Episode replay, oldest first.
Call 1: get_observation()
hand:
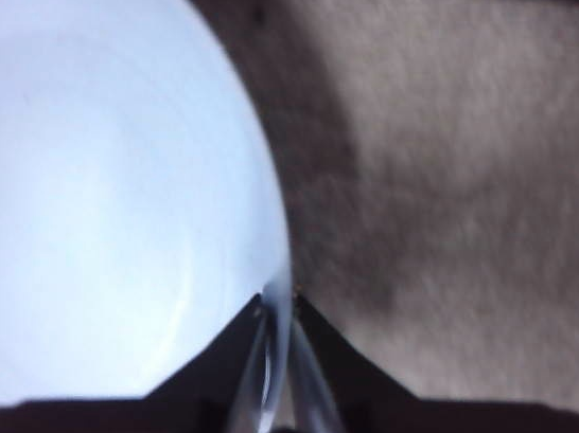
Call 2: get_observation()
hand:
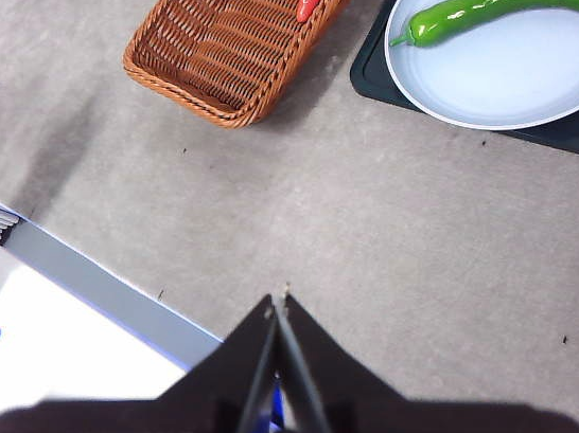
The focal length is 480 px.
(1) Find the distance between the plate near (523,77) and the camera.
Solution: 40.6 centimetres.
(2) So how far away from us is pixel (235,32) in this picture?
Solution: 53.2 centimetres.
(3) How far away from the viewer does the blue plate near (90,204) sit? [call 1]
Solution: 16.0 centimetres.
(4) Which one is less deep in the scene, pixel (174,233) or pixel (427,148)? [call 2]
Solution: Pixel (427,148).
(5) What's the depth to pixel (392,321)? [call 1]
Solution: 13.2 centimetres.
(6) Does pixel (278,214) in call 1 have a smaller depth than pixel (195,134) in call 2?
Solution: Yes.
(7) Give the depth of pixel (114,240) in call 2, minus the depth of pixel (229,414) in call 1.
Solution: 43.3 centimetres.
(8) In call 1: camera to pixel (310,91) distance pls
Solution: 13.2 centimetres.
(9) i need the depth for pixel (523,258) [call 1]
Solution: 12.0 centimetres.
